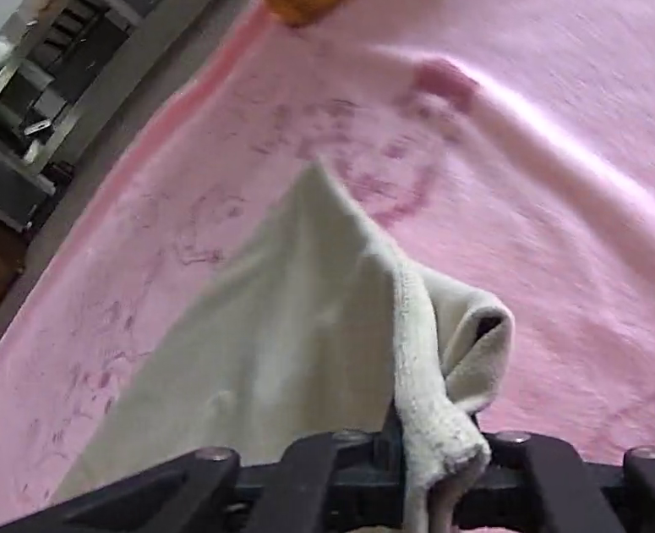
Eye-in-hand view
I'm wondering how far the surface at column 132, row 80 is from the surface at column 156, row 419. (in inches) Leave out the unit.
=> 85.9
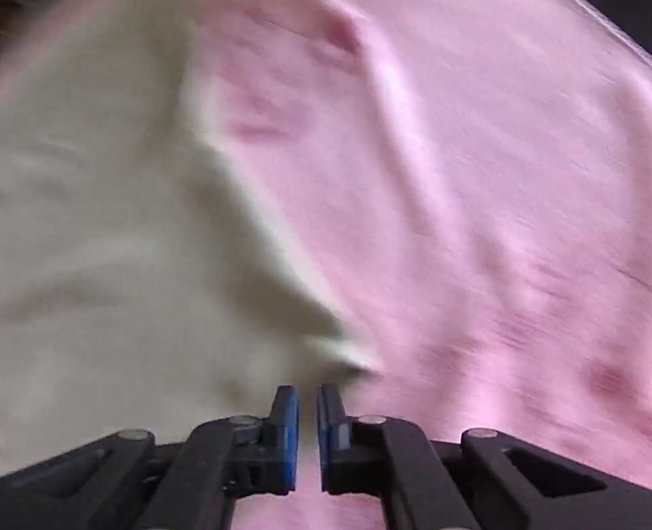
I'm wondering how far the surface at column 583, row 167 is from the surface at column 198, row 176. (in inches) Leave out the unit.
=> 6.0
